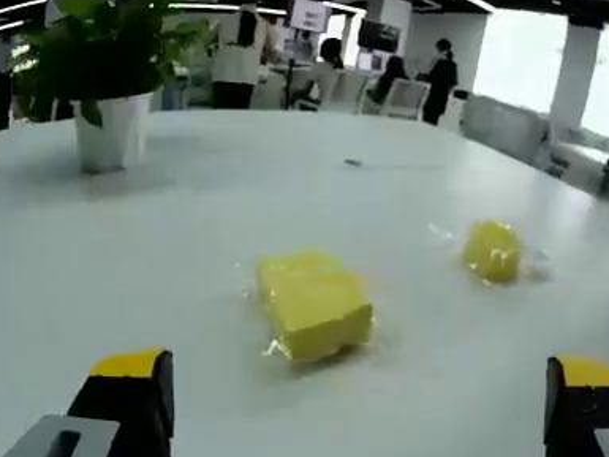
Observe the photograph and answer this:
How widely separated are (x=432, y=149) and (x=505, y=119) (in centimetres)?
91.0

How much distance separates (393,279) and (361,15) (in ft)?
21.067

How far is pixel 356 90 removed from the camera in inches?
106.98

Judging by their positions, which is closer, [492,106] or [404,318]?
[404,318]

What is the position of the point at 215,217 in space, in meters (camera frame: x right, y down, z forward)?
(-0.113, -0.013, 0.417)

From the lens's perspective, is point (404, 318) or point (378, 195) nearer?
point (404, 318)

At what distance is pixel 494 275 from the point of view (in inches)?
13.27

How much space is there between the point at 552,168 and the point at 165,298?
2604 millimetres

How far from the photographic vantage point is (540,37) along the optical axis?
3.601 meters

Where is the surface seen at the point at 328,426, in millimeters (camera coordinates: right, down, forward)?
(10, 128, 190)

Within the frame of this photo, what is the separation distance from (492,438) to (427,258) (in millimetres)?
238

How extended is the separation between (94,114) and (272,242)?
33.7 cm

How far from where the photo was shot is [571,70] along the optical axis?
3.300 meters

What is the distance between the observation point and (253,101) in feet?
9.838

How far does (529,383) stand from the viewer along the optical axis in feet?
0.689

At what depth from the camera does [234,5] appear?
5.550 metres

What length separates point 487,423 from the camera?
0.184 metres

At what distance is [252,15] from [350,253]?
2628mm

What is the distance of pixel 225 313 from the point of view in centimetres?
27.4

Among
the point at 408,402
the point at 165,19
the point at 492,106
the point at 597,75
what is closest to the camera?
the point at 408,402

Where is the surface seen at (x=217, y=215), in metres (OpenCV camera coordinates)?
(-0.113, -0.015, 0.424)

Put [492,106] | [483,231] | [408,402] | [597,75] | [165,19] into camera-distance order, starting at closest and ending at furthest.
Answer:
[408,402]
[483,231]
[165,19]
[492,106]
[597,75]

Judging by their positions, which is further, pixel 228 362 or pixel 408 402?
pixel 228 362
